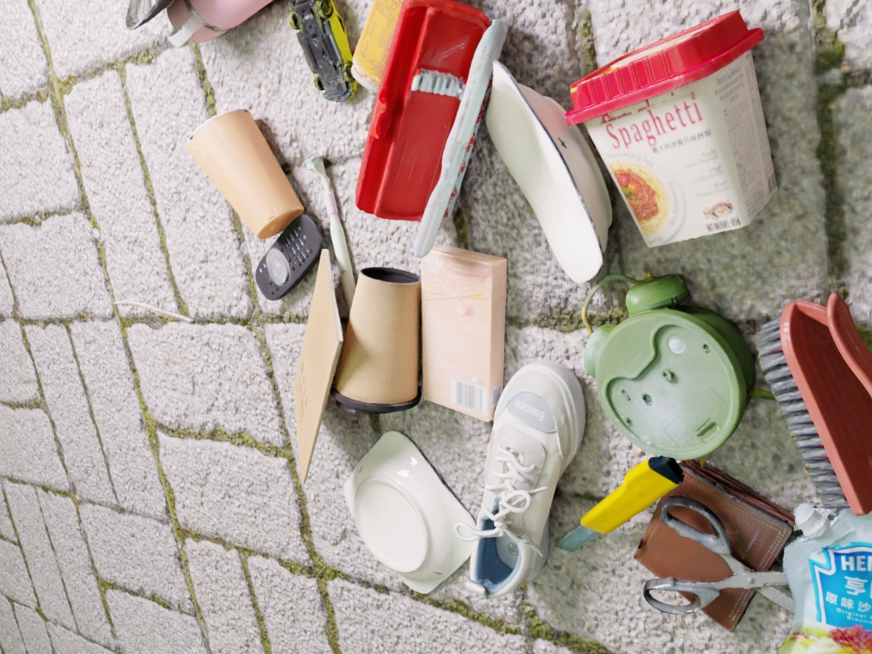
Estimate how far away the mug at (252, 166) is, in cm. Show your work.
Edge pixels: (209, 119), (288, 225)
True size across the line of sight: about 14.1 cm
Apparent size = sqrt((288 - 209)^2 + (225 - 119)^2) = 132 px
Focal length: about 830 px
Depth = focal length * true size / apparent size = 830 * 14.1 / 132 = 88.7 cm
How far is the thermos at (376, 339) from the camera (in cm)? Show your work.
Edge pixels: (376, 266), (376, 413)
True size across the line of sight: about 14.4 cm
Apparent size = 413 - 266 = 147 px
Depth = focal length * true size / apparent size = 830 * 14.4 / 147 = 81.3 cm
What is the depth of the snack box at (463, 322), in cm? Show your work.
Edge pixels: (463, 249), (463, 413)
True size across the line of sight: about 15.4 cm
Apparent size = 413 - 249 = 164 px
Depth = focal length * true size / apparent size = 830 * 15.4 / 164 = 77.9 cm
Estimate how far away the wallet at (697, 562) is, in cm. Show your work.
Edge pixels: (656, 504), (771, 570)
True size across the line of sight: about 10.8 cm
Apparent size = sqrt((771 - 656)^2 + (570 - 504)^2) = 133 px
Depth = focal length * true size / apparent size = 830 * 10.8 / 133 = 67.4 cm
